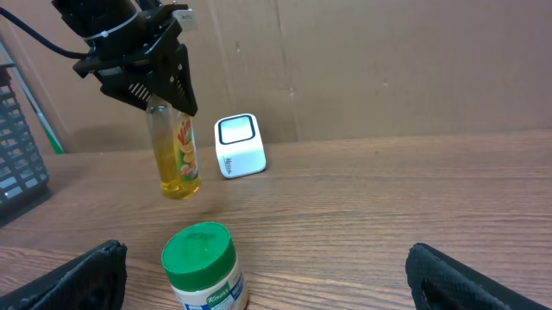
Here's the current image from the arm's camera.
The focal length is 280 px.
Depth comparison of the scanner at x=237, y=144 and the bottle at x=175, y=155: the farther is the scanner.
Edge to edge, the scanner at x=237, y=144 spans 9.0cm.
As the crow flies, the scanner at x=237, y=144 to the bottle at x=175, y=155 is 19.9cm.
